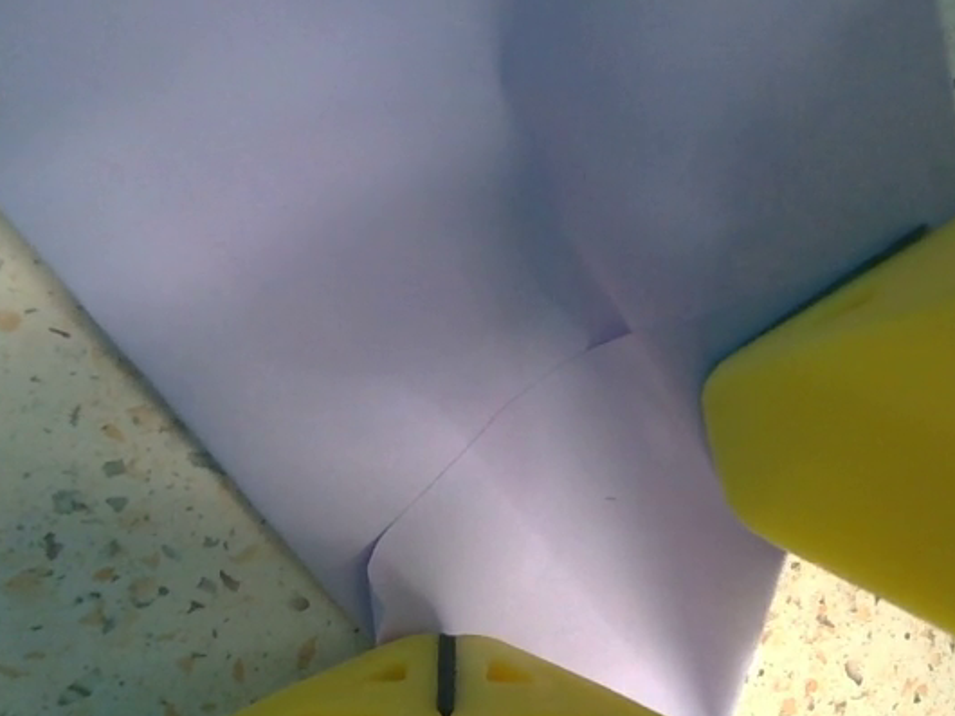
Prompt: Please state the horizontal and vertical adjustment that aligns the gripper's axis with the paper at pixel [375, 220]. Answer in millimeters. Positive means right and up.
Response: (-9, 55)

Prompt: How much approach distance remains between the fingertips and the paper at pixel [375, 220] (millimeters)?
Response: 19

